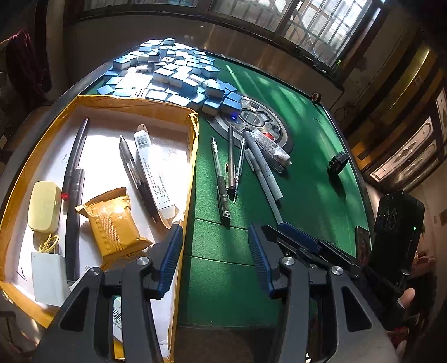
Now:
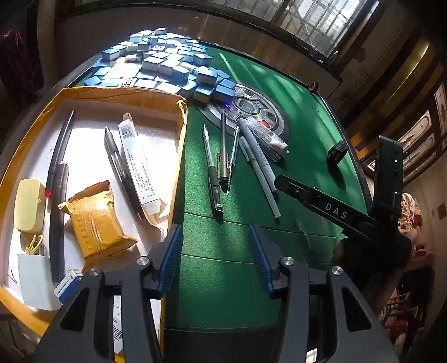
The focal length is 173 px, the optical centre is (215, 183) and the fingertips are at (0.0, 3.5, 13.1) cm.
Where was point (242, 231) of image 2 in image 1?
[247, 236]
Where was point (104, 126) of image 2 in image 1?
[119, 135]
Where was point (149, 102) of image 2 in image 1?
[160, 113]
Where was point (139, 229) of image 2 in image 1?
[153, 231]
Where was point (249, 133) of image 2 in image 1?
[254, 145]
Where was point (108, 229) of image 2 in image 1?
[126, 231]
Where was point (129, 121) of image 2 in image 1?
[144, 131]
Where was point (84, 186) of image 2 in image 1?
[101, 191]
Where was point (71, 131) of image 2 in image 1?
[86, 138]
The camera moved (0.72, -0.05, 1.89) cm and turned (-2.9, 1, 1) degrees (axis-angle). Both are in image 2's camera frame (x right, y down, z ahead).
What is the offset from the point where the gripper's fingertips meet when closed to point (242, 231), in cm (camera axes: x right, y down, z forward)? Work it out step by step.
Match in image 1: (247, 236)
Lens distortion: small
With the camera's turn undone = (247, 236) rotated by (2.9, -1, -1) degrees = (244, 226)
Parallax in y = 226 - 231 = -5 px, too small to triangulate
Depth ≈ 20.9 cm
Right of the camera ≈ 3.4 cm
Down from the camera ≈ 6.0 cm
From the fingertips = (right, down, depth) - fingertips = (3.4, 6.0, 20.9) - (0.0, 3.5, 13.1) = (3.4, 2.5, 7.8) cm
If I closed now, would that point be between the fingertips? no
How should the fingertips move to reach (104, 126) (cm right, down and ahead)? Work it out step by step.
Match in image 1: (119, 135)
Lens distortion: too large to triangulate
Depth ≈ 20.5 cm
Right of the camera ≈ -16.2 cm
Down from the camera ≈ -8.3 cm
From the fingertips = (right, down, depth) - fingertips = (-16.2, -8.3, 20.5) - (0.0, 3.5, 13.1) = (-16.2, -11.8, 7.4) cm
If I closed now, would that point be between the fingertips? no
